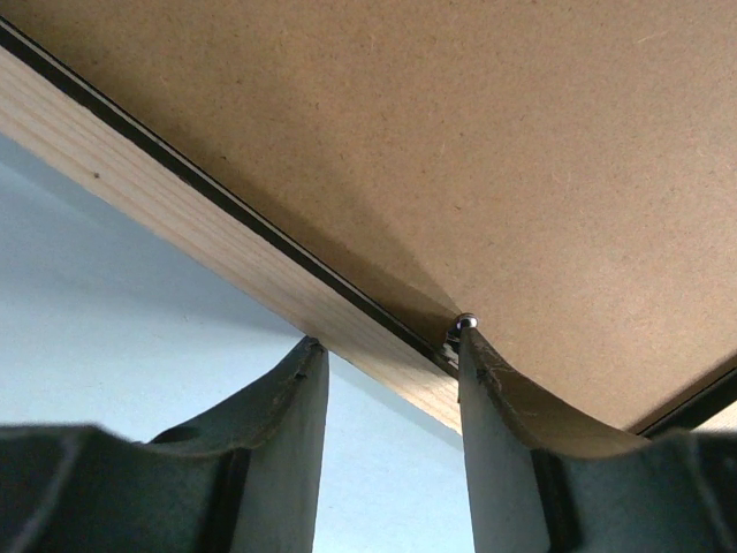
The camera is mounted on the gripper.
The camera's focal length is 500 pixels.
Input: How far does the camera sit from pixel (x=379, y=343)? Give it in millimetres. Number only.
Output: 137
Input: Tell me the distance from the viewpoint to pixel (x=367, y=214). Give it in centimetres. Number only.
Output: 12.6
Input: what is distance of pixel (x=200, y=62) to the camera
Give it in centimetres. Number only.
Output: 10.6
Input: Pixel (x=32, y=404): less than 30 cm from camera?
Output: yes
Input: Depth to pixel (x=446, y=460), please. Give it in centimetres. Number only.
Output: 19.6
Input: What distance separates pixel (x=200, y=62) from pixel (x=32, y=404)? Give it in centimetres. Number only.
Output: 12.0
